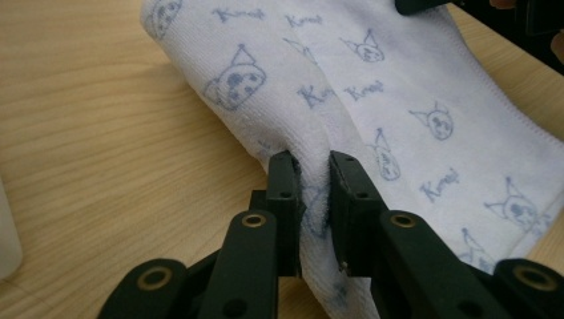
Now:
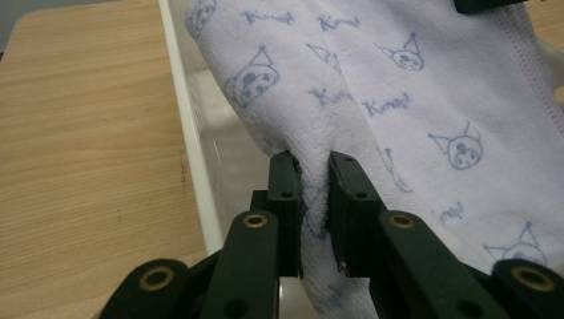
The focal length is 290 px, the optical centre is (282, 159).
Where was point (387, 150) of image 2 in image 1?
moved
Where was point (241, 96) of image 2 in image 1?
moved
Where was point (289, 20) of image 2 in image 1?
moved
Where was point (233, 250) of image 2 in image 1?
on the gripper
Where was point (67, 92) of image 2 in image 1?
out of view
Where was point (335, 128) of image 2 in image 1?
moved
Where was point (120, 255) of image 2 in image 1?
out of view
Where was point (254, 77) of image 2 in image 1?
moved
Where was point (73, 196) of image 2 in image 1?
out of view
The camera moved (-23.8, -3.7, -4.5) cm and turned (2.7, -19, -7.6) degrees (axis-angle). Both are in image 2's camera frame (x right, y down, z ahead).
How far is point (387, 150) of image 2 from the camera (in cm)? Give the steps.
Same point in image 1: it moved, so can't triangulate
Depth ~ 13.6 cm
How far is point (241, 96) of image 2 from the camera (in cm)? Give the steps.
Same point in image 1: it moved, so can't triangulate
Depth ~ 10.0 cm
